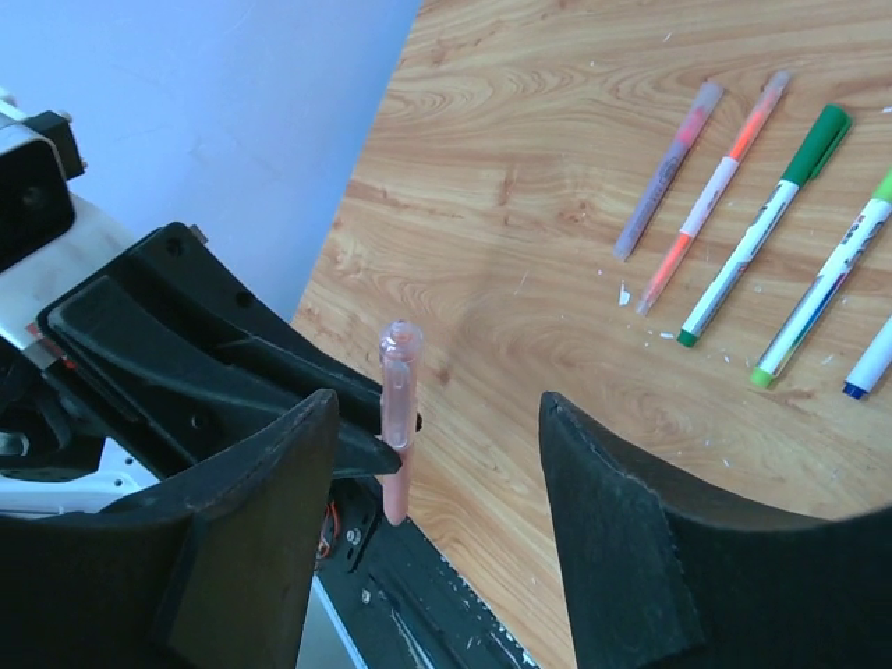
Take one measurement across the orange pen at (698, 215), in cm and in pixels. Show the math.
True size ≈ 15.6 cm
Edges: (639, 313), (785, 72)
Size in the image = √((785 − 639)² + (313 − 72)²) = 282 px
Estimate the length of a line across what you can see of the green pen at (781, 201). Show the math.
True size ≈ 13.9 cm
Edges: (688, 346), (842, 109)
Size in the image = √((842 − 688)² + (346 − 109)²) = 283 px
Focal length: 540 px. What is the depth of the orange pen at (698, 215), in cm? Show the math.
Depth = focal length × true size ÷ size in the image = 540 × 15.6 ÷ 282 = 29.9 cm
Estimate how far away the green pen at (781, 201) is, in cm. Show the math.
Depth = focal length × true size ÷ size in the image = 540 × 13.9 ÷ 283 = 26.5 cm
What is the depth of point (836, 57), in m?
0.287
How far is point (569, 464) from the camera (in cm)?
11.2
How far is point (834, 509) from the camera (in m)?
0.236
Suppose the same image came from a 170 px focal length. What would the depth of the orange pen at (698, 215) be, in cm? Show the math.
Depth = focal length × true size ÷ size in the image = 170 × 15.6 ÷ 282 = 9.4 cm
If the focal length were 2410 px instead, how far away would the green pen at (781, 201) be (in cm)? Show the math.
Depth = focal length × true size ÷ size in the image = 2410 × 13.9 ÷ 283 = 118.4 cm
